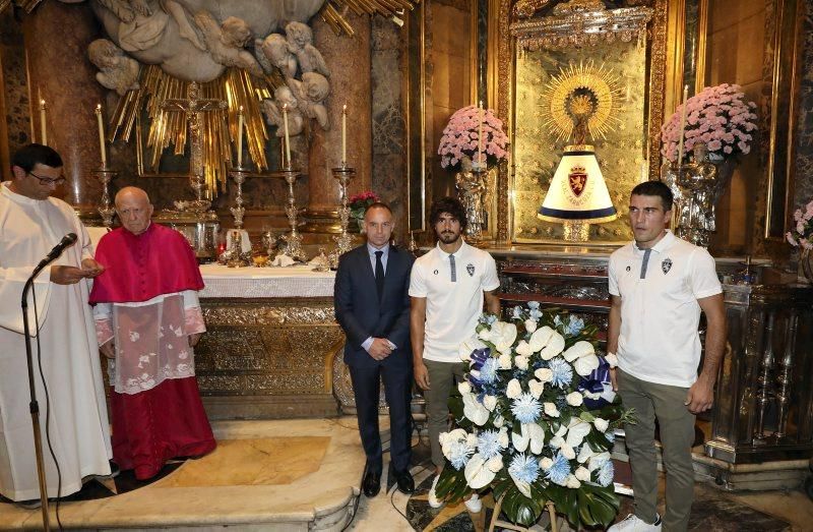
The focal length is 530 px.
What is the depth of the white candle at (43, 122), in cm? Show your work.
Opposite edges: (42, 98), (44, 145)
True size across the line of sight ~ 34.6 cm
Size in the image = sqrt((44 - 42)**2 + (145 - 98)**2) = 47 px
Distance from the camera = focal length * true size / size in the image = 530 * 34.6 / 47 = 390.2 cm
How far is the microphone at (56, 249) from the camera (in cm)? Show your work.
Opposite edges: (36, 270), (76, 233)
True size across the line of sight ~ 27.0 cm
Size in the image = sqrt((76 - 36)**2 + (270 - 233)**2) = 54 px
Distance from the camera = focal length * true size / size in the image = 530 * 27.0 / 54 = 265.0 cm
